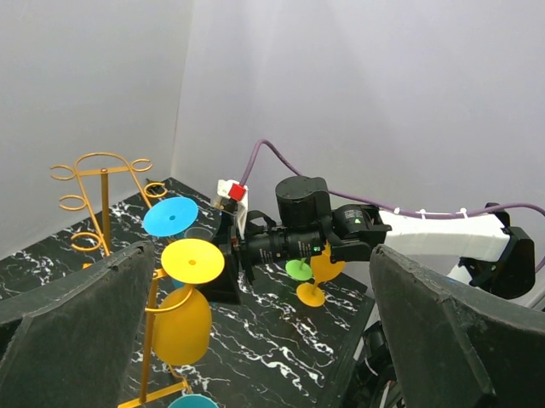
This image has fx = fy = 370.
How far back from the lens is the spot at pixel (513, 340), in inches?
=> 2.5 inches
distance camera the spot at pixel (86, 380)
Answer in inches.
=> 3.7 inches
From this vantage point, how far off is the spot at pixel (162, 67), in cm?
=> 93.6 centimeters
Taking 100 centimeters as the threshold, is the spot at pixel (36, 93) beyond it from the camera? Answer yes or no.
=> no
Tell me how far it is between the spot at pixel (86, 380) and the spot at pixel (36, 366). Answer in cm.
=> 2.4 centimeters
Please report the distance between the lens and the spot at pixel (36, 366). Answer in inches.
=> 2.9 inches
